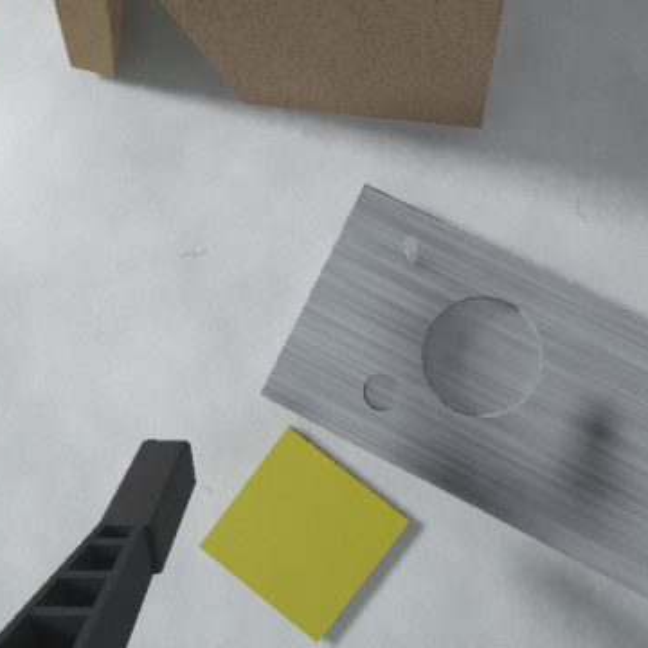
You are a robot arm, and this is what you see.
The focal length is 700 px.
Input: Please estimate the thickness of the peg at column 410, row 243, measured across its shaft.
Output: Approx. 0.4 cm
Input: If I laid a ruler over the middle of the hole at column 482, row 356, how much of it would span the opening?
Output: Approx. 3.5 cm
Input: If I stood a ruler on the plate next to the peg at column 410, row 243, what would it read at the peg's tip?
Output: Approx. 2.4 cm
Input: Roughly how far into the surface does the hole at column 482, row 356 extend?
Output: Approx. 0.9 cm
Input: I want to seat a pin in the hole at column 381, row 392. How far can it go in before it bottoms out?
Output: Approx. 0.6 cm
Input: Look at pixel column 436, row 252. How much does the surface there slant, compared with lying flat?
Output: Approx. 0 degrees
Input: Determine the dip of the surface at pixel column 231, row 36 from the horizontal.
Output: Approx. 90 degrees
